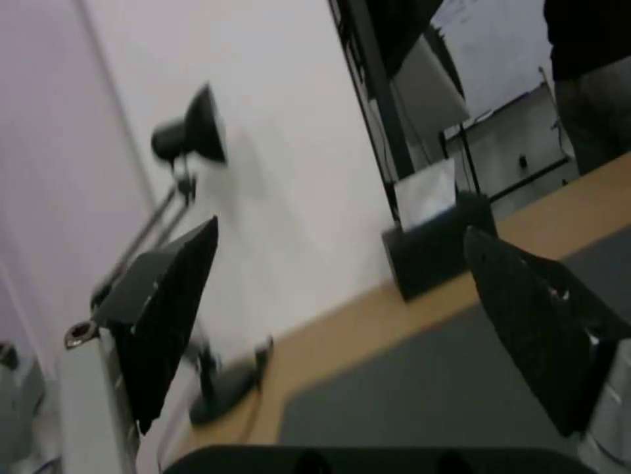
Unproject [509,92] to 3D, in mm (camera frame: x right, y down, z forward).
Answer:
(1536, -868, 2517)

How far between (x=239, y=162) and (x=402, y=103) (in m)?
1.366

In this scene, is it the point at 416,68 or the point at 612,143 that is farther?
the point at 416,68

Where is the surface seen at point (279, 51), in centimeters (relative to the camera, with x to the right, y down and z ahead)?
(-8.1, -32.3, 73.7)

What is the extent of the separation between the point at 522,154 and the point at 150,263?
3.135 metres

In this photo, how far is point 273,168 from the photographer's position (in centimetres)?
76.7

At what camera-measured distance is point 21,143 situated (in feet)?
2.597

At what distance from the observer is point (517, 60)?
248.4cm

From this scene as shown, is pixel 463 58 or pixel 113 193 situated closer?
pixel 113 193

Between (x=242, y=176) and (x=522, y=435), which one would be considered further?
(x=242, y=176)

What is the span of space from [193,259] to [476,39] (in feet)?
9.714

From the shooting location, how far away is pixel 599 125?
3.363ft

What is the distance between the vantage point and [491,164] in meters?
2.661

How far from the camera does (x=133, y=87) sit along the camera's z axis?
765mm

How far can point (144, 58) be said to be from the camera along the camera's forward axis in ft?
2.484

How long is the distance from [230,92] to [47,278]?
1.979 feet

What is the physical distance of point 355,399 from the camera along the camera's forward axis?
0.456 metres

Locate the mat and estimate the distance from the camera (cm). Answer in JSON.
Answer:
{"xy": [426, 396], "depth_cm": 39.5}
